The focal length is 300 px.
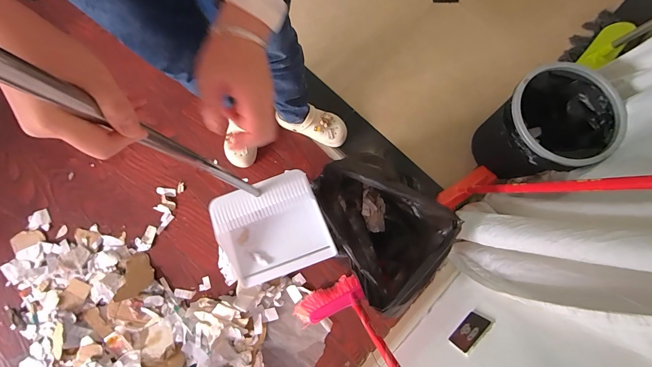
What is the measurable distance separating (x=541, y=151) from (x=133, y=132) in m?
0.819

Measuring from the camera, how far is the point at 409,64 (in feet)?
3.764

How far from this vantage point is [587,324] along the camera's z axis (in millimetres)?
384

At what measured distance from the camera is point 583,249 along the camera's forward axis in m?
0.417

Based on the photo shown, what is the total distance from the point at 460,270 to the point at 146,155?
1054mm

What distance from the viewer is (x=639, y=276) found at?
375mm

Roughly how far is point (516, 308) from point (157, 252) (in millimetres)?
981

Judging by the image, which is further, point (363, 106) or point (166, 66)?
point (363, 106)

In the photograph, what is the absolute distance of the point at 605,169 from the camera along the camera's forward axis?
2.215 feet

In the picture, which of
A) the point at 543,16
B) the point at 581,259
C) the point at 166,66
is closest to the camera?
the point at 581,259

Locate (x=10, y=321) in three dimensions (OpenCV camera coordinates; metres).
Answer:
(-0.950, 0.416, 0.910)

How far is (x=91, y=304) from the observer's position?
2.980 feet

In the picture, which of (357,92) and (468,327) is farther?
(357,92)

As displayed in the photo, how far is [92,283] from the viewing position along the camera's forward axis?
92.7 centimetres

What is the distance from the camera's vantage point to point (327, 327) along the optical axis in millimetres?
905

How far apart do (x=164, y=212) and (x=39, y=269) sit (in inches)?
15.67

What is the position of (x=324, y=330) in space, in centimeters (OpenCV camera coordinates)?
(-0.5, 44.0, 90.2)

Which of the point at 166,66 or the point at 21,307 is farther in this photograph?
the point at 21,307

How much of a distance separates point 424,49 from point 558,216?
81.9 cm

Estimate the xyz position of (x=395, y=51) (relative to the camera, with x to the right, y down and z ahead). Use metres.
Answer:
(0.270, -0.512, 1.174)

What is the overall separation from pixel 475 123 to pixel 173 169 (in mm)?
1037

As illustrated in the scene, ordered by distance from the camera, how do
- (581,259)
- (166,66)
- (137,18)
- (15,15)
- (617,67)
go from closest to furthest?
(15,15), (581,259), (137,18), (166,66), (617,67)

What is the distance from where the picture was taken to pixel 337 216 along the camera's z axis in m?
0.811
